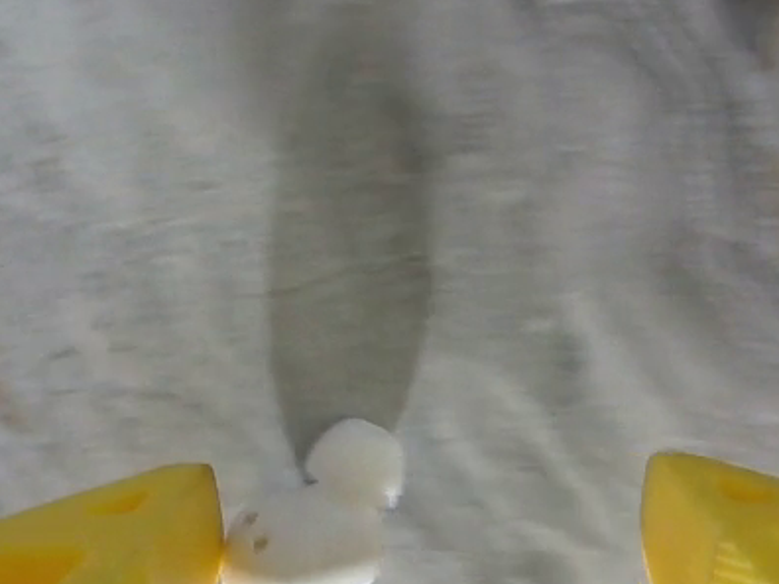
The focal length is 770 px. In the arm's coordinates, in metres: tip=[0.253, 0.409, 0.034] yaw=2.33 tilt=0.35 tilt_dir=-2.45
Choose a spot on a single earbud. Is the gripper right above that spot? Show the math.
Single earbud: at (307, 529)
Going straight down, the gripper lands at: (428, 447)
Offset right in the picture ≈ -0.016 m
Offset up in the picture ≈ -0.005 m
Picture right, in the arm's axes = (cos(yaw), sin(yaw)) = (cos(2.33), sin(2.33)) = (-0.688, 0.725)
Picture up, in the arm's axes = (-sin(yaw), cos(yaw)) = (-0.725, -0.688)
Move = offset right * picture right + offset up * picture up = -0.016 * (-0.688, 0.725) + (-0.005) * (-0.725, -0.688) = (0.015, -0.008) m
New position = tip + move = (0.253, 0.409) + (0.015, -0.008) = (0.268, 0.401) m
Length of the move = sqrt(0.015^2 + (-0.008)^2) = 0.017 m
Lined up (within 0.02 m)? 0.017 < 0.02, so yes
